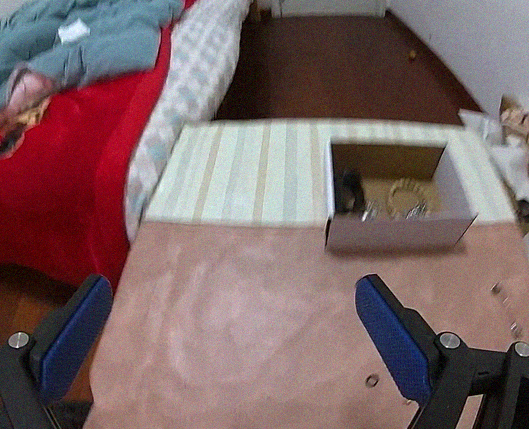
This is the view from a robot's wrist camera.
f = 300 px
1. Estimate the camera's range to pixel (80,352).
about 7.6 centimeters
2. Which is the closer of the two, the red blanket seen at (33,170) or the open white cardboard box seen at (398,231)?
the open white cardboard box
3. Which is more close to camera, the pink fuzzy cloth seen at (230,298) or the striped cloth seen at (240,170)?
the pink fuzzy cloth
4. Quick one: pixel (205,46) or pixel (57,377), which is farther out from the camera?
pixel (205,46)
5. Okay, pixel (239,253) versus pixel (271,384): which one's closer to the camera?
pixel (271,384)
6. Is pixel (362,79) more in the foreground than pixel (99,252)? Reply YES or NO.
NO
